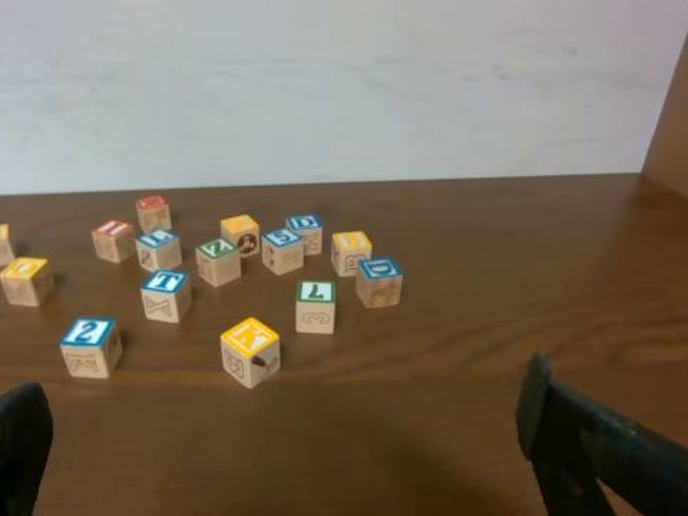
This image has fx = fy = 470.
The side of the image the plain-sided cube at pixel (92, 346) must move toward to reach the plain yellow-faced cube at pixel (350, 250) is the right.
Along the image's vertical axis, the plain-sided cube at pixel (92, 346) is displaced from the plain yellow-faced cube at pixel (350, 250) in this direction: down.
